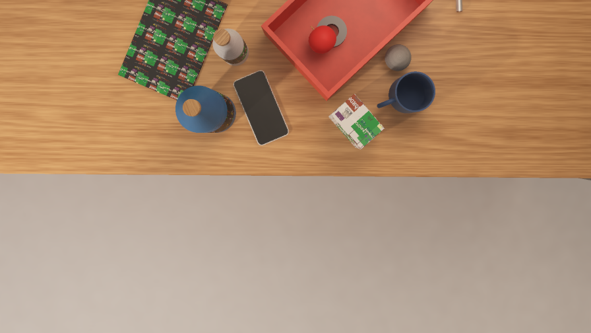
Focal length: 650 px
- the book at pixel column 172, row 44 observed depth (m): 1.43
- foreground pick, the bottle at pixel column 204, row 110 vs the mug at pixel column 411, row 93: bottle
- camera proximity pixel column 470, row 214 vs pixel column 194, row 70: pixel column 194, row 70
- lens-to-pixel column 196, row 2 distance (m): 1.43
- greater camera distance (the box at pixel column 356, row 122, pixel column 266, row 178): pixel column 266, row 178
- pixel column 282, row 20 z distance from camera (m): 1.40
